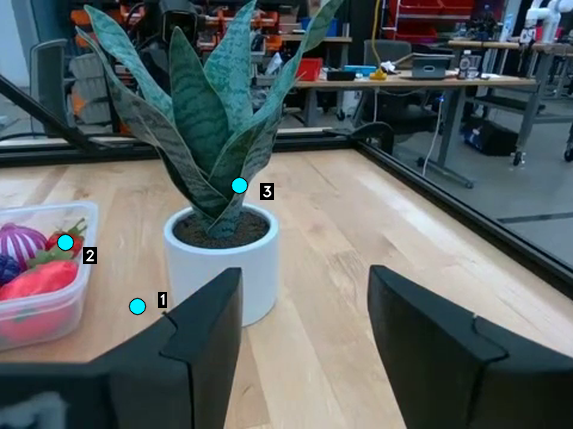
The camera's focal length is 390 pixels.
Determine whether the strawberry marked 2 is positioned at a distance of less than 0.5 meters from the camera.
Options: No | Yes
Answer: Yes
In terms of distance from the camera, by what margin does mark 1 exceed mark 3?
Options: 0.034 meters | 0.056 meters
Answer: 0.056 meters
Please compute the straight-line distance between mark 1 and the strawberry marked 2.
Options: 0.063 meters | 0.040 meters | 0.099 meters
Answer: 0.099 meters
